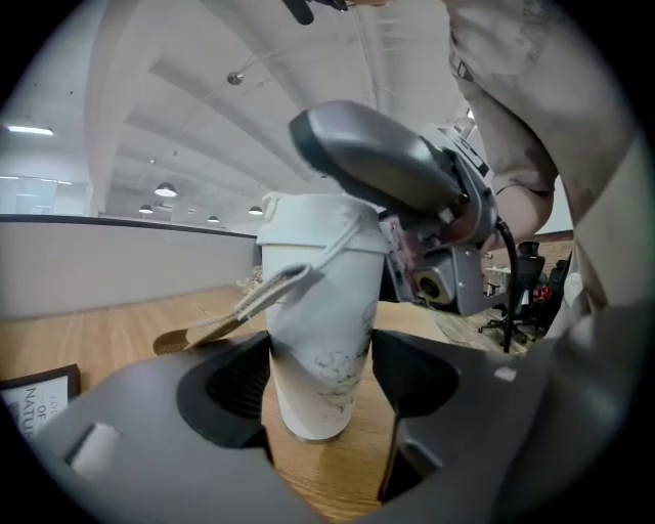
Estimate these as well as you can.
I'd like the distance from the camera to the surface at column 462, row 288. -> Around 8.0 centimeters.
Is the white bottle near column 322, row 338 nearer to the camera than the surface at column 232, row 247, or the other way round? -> The white bottle near column 322, row 338.
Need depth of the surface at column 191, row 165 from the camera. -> Around 355.7 centimeters.
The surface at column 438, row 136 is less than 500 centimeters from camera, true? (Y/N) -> Y.
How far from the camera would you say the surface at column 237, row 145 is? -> Around 336.2 centimeters.
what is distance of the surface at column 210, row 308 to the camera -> Around 38.2 centimeters.
